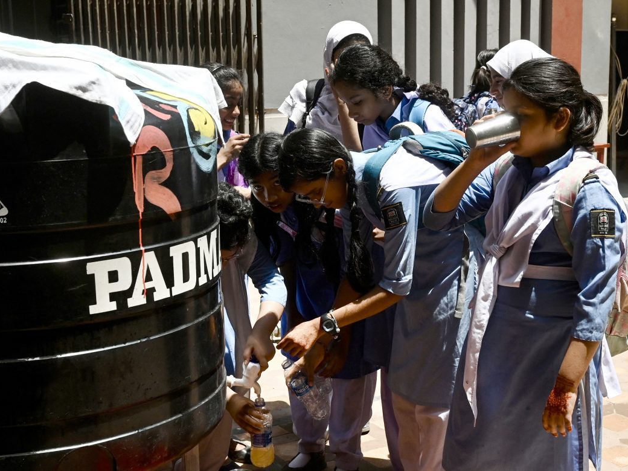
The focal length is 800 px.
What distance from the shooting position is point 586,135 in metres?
2.26

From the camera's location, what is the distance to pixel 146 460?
66.5 inches

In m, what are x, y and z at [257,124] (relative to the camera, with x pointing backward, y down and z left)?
(-6.44, -0.89, 0.45)

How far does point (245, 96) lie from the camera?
20.8 ft

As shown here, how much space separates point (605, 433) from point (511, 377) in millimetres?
1553

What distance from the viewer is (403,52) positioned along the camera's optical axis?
7.42 meters

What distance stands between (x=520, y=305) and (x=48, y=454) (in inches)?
54.1

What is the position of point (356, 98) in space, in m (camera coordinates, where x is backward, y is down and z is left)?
(-3.18, -0.55, -0.17)

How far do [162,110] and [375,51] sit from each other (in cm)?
168

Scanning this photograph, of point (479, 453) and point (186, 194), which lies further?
point (479, 453)

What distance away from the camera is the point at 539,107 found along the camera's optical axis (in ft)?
7.26

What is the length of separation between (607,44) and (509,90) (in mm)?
7575

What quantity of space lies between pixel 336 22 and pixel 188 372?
5.70 m

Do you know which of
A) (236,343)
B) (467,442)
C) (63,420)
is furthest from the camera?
(236,343)

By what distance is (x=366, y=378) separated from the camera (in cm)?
332

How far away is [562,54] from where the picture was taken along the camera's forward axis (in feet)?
28.1

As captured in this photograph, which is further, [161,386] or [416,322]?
[416,322]

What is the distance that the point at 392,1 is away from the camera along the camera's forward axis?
7.23 meters

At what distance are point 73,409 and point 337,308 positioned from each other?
128 centimetres

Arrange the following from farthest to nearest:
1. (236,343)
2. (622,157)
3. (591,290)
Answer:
(622,157) > (236,343) > (591,290)

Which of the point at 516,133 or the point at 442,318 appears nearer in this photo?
the point at 516,133

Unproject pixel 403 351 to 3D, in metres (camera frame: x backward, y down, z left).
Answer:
(-2.86, 0.41, -0.32)

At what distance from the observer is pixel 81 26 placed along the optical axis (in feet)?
21.1
